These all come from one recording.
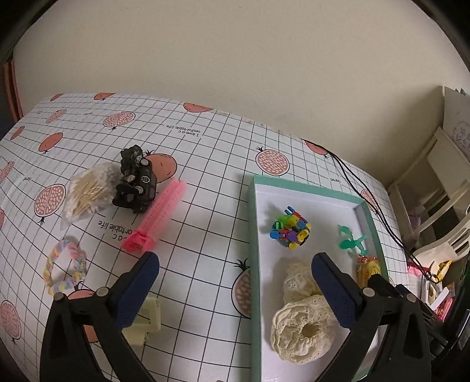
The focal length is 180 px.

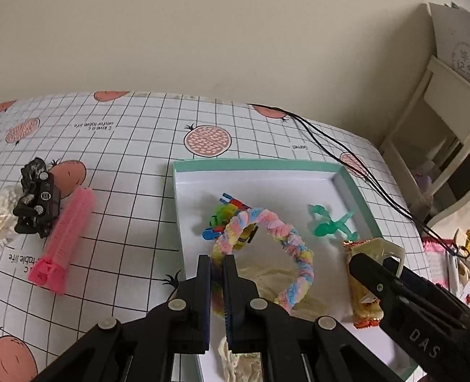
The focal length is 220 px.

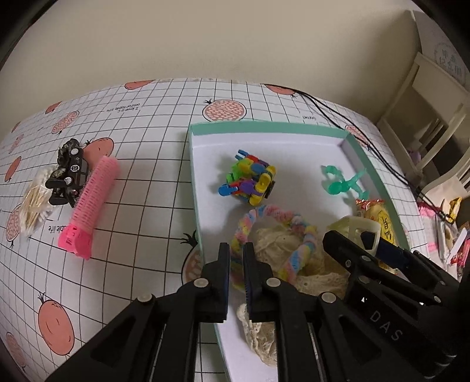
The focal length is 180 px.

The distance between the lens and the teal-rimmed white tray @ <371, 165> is 191 mm.
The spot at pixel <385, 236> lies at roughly 141 mm from the camera.
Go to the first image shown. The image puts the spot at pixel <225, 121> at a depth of 352 mm.
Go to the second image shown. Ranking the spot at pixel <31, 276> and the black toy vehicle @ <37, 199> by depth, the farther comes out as the black toy vehicle @ <37, 199>.
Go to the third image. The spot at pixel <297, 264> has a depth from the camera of 104 mm.
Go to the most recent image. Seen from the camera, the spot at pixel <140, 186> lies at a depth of 166 mm.
